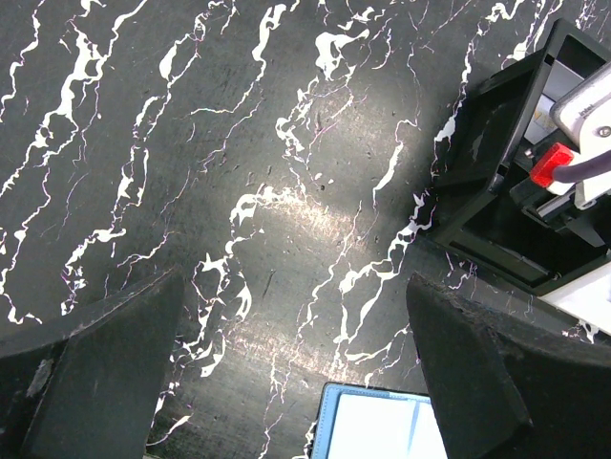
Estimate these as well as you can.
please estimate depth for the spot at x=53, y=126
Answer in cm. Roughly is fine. roughly 27 centimeters
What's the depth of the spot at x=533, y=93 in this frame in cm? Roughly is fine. roughly 26 centimeters
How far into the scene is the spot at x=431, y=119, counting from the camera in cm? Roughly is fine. roughly 33 centimeters
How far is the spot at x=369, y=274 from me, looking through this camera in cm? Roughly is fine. roughly 32 centimeters
